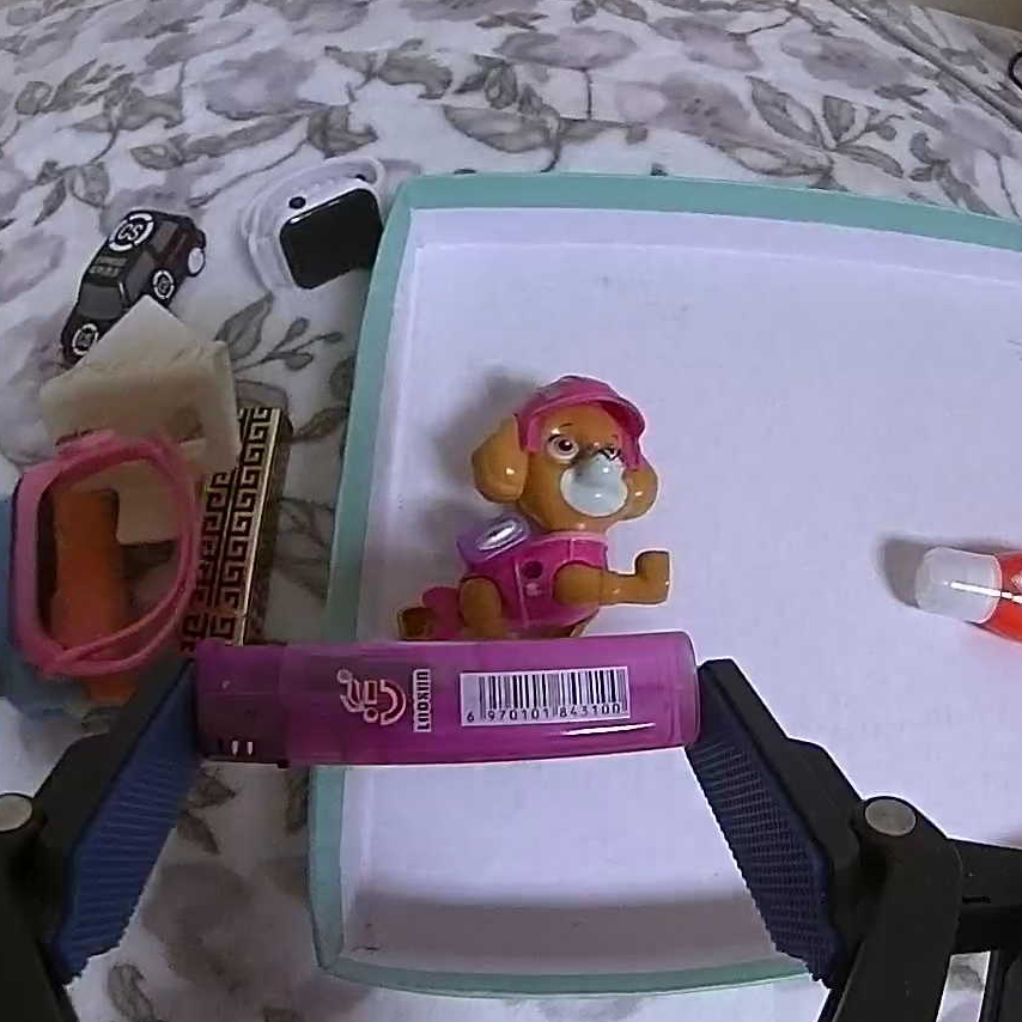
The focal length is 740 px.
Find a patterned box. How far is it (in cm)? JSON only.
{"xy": [242, 543], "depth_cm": 19.3}
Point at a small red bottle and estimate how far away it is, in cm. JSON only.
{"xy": [1017, 596], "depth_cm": 15.4}
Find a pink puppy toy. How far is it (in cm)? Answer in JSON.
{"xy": [553, 512], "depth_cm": 17.2}
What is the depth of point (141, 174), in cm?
29.9
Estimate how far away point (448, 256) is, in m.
0.251
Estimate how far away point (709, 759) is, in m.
0.104
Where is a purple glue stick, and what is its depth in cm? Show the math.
Location: (444, 703)
Edge pixels: (445, 641), (448, 765)
Size in pixels = √((448 - 445)² + (765 - 641)²) = 124 px
Physical size ≈ 1.9 cm
Distance = focal length · physical size / size in pixels = 740 · 1.9 / 124 = 11.3 cm
